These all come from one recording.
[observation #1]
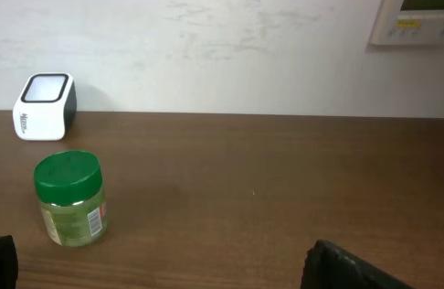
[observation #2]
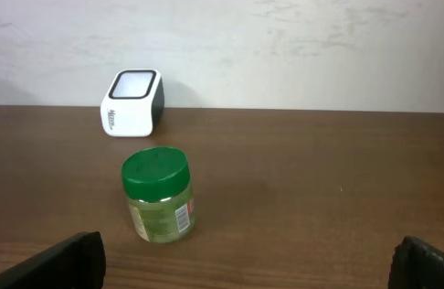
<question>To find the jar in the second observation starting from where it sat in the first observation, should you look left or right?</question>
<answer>Right.</answer>
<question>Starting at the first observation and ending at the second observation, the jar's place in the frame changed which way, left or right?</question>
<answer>Right.</answer>
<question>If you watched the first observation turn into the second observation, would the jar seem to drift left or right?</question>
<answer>Right.</answer>
